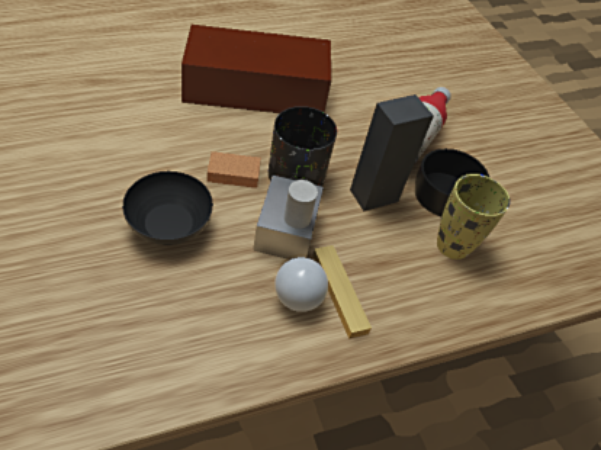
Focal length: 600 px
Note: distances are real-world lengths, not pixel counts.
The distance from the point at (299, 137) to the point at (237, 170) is 11.3 cm.
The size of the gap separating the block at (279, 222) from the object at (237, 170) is 2.8 cm.
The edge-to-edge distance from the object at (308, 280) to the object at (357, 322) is 1.3 cm.
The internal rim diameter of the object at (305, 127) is 8.7 cm.
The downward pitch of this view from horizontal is 51°.
